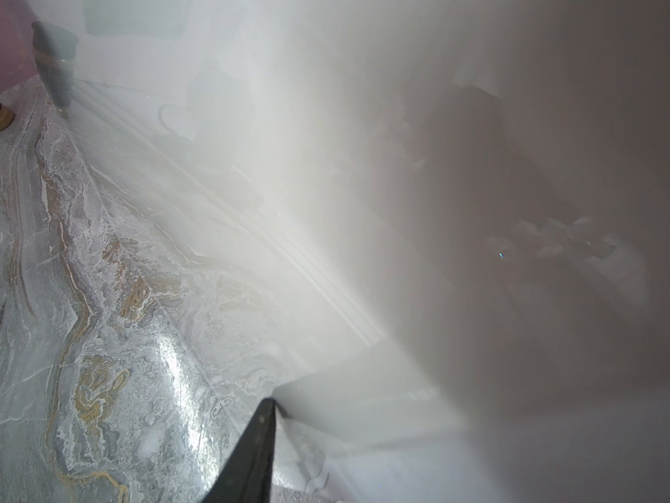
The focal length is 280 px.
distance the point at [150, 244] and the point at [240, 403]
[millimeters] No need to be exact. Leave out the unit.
171
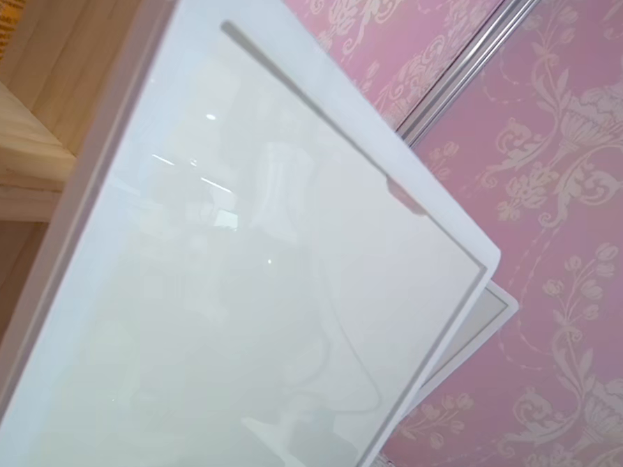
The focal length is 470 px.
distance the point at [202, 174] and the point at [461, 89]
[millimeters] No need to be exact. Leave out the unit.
890
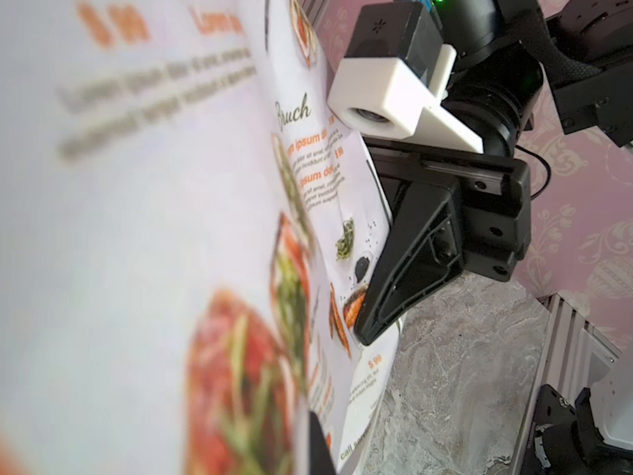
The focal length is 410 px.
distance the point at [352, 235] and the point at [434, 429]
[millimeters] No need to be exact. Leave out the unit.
479
